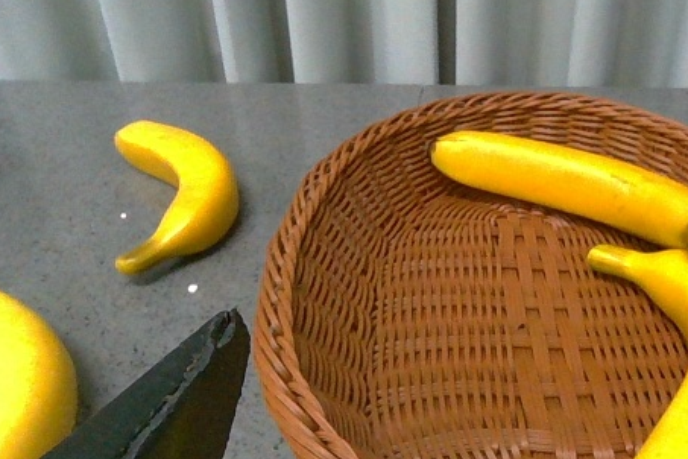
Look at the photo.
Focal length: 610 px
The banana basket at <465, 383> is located 192mm from the end effector's fingertips.
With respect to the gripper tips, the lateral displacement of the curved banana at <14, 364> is 185mm left.
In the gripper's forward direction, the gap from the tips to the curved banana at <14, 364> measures 108mm.
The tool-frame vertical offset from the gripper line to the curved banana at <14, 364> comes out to 126mm down.
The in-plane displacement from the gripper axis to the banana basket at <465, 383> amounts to 11mm right and 149mm down.
